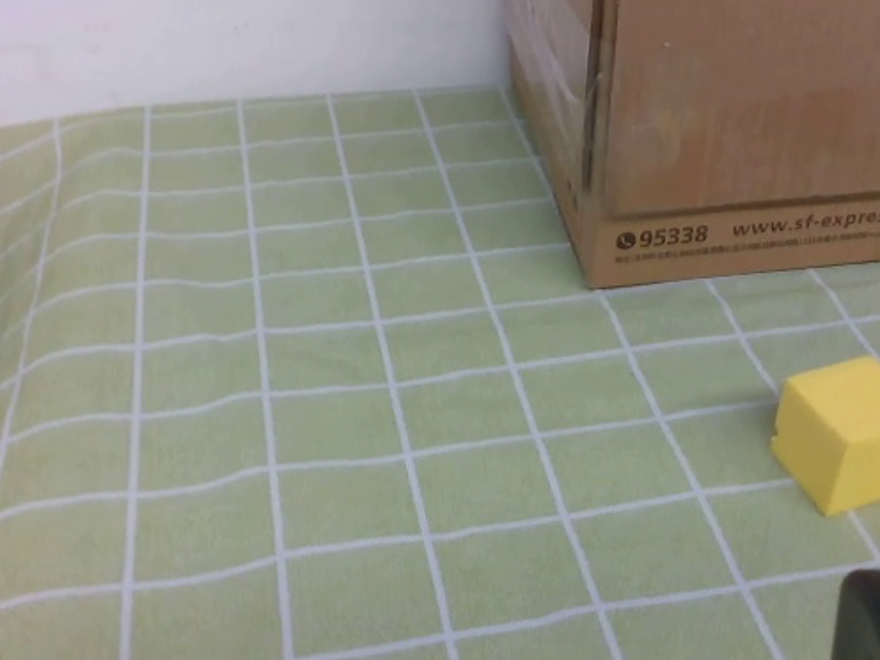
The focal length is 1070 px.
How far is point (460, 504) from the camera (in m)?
0.37
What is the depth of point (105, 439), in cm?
39.2
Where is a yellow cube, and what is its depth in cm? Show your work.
Location: (852, 437)
Opposite edges: (830, 366), (875, 500)
Apparent size = √((875 - 830)² + (500 - 366)²) = 141 px
True size ≈ 4.9 cm
Depth = focal length · true size / apparent size = 1070 · 4.9 / 141 = 37.2 cm
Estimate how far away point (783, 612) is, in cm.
34.2
